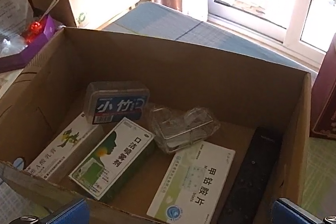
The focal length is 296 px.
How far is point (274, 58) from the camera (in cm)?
51.5
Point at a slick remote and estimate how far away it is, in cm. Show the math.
Position in the image: (251, 181)
Edge pixels: (236, 174), (266, 187)
Size in the image = √((266 - 236)² + (187 - 174)²) = 33 px
Physical size ≈ 4.1 cm
Depth = focal length · physical size / size in the image = 296 · 4.1 / 33 = 36.8 cm
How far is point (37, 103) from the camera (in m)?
0.367
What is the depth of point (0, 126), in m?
0.303
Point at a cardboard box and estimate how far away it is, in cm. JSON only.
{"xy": [302, 141], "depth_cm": 26.0}
